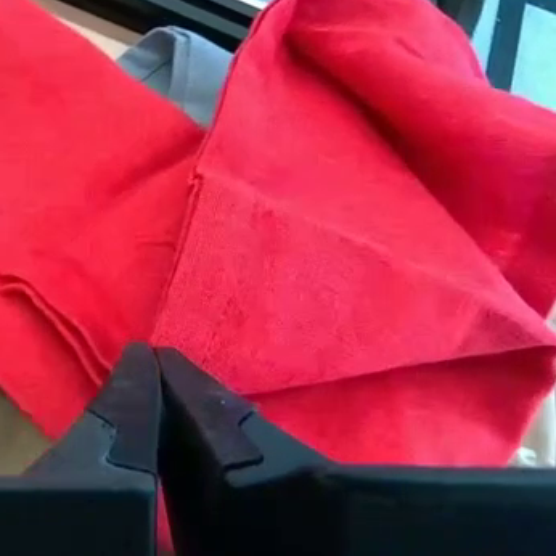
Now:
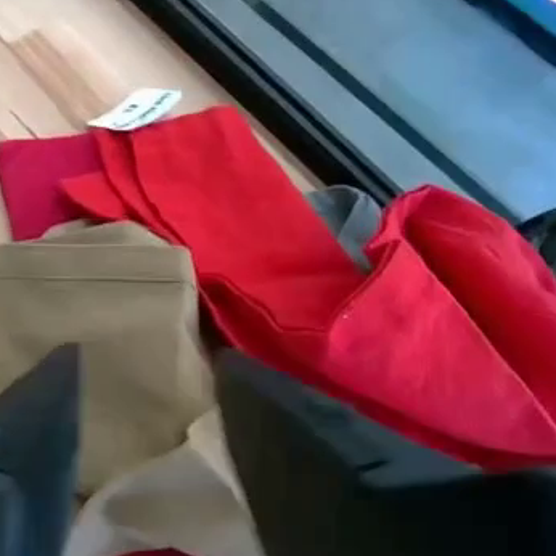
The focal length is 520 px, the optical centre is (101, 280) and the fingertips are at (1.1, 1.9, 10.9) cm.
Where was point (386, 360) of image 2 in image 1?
[260, 293]
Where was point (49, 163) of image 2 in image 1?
out of view
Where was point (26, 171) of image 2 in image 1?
out of view
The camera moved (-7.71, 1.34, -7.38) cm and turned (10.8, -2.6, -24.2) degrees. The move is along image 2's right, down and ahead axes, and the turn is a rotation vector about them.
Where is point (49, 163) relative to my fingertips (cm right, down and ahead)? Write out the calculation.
In image 1: out of view, so can't triangulate
Estimated depth ~ 28.5 cm
Right of the camera = (x - centre x) * depth / focal length = (49 - 101) * 28.5 / 520 = -2.9 cm
Down from the camera = (y - centre y) * depth / focal length = (163 - 280) * 28.5 / 520 = -6.4 cm
Offset = (right, down, depth) - fingertips = (-2.9, -6.4, 28.5) - (1.1, 1.9, 10.9) = (-4.0, -8.3, 17.6) cm
Would the fingertips close on that exact spot? no
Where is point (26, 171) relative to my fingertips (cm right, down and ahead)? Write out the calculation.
In image 1: out of view, so can't triangulate
Estimated depth ~ 28.0 cm
Right of the camera = (x - centre x) * depth / focal length = (26 - 101) * 28.0 / 520 = -4.0 cm
Down from the camera = (y - centre y) * depth / focal length = (171 - 280) * 28.0 / 520 = -5.9 cm
Offset = (right, down, depth) - fingertips = (-4.0, -5.9, 28.0) - (1.1, 1.9, 10.9) = (-5.1, -7.8, 17.1) cm
Would the fingertips close on that exact spot? no
